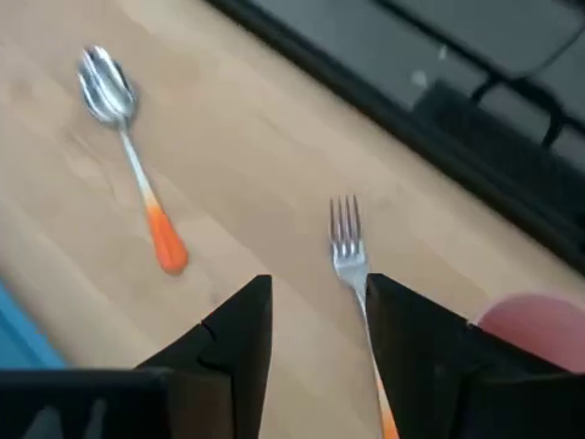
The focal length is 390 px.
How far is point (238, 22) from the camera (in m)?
0.390
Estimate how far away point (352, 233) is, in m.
0.308
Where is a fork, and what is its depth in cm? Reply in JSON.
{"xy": [349, 255], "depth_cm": 30.1}
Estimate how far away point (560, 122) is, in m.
0.353
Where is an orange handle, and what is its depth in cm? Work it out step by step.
Location: (168, 244)
Endpoints: (151, 205), (180, 273)
Apparent size = √((180 - 151)² + (273 - 205)²) = 74 px
Physical size ≈ 5.9 cm
Depth = focal length · physical size / apparent size = 390 · 5.9 / 74 = 31.1 cm
